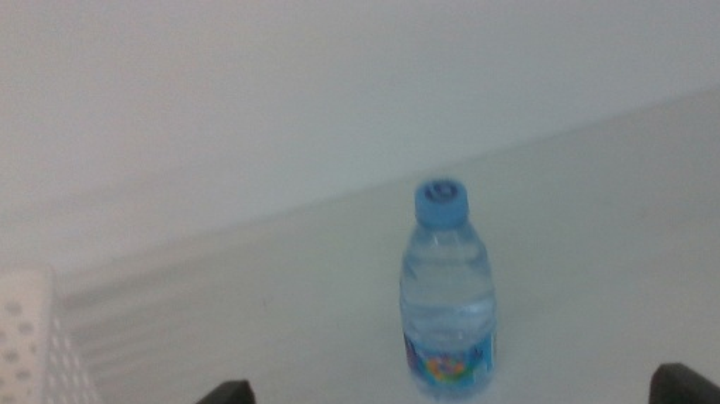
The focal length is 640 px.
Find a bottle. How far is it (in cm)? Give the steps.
Position in the image: (448, 301)
Opposite edges: (400, 291), (493, 286)
Size in pixels = sqrt((493 - 400)^2 + (291 - 286)^2) = 93 px
True size: about 6.3 cm
Distance = focal length * true size / size in pixels = 640 * 6.3 / 93 = 43.4 cm
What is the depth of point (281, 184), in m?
0.653
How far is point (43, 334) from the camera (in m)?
0.340
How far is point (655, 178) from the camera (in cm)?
67.2
